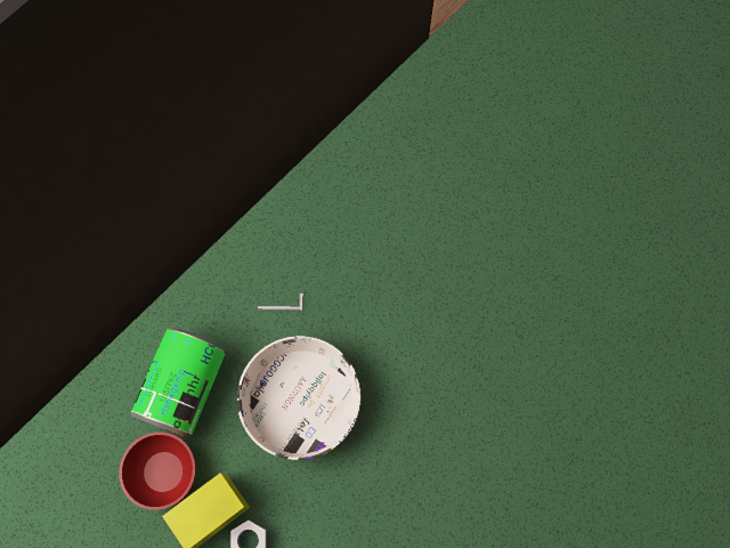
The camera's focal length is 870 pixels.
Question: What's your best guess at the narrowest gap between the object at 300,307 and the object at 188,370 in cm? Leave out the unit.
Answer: 7

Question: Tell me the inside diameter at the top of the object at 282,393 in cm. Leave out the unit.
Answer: 14

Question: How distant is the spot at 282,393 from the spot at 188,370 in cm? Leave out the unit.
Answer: 12

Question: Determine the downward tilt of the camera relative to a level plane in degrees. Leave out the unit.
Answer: 74

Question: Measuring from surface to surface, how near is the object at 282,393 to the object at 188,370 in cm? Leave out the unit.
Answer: 3

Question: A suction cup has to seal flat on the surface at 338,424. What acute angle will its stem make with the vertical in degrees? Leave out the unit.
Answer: 1

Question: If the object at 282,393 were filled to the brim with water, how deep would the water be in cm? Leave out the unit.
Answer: 4

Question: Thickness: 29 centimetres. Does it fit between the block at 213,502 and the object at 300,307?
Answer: Nope

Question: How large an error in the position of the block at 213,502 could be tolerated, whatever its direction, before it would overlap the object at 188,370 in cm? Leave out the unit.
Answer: 6

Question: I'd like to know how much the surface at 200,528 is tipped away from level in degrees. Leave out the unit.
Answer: 0

